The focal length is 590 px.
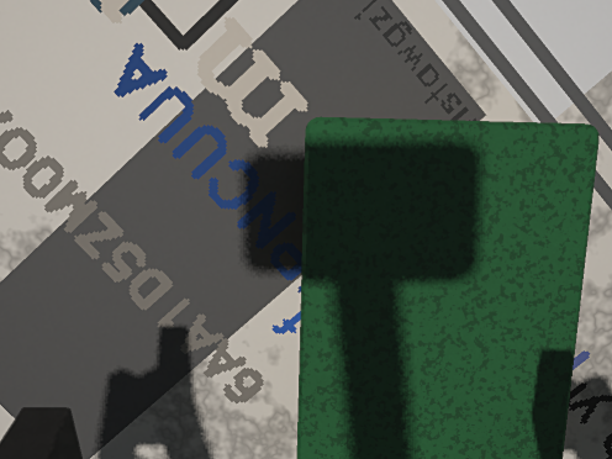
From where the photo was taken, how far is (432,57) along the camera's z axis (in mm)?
168

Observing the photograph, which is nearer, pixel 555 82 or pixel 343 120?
pixel 343 120

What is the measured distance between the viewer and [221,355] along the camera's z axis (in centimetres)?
18.3

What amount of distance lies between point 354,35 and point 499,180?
0.194 feet

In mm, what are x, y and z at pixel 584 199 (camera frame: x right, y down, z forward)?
(67, -7, 144)

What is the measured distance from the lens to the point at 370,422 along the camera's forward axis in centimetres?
15.3

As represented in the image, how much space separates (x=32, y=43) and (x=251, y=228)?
8.1 cm

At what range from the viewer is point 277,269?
0.584 ft

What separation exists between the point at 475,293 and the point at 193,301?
8.4 cm

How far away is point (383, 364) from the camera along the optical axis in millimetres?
151

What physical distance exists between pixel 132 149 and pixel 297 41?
0.057 m

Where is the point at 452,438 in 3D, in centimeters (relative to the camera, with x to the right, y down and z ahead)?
(3.8, 5.5, 15.4)

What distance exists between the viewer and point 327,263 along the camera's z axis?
0.147 metres

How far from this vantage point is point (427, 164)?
0.468 ft

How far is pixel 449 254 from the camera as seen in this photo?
0.146 m

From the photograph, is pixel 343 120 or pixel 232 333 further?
pixel 232 333
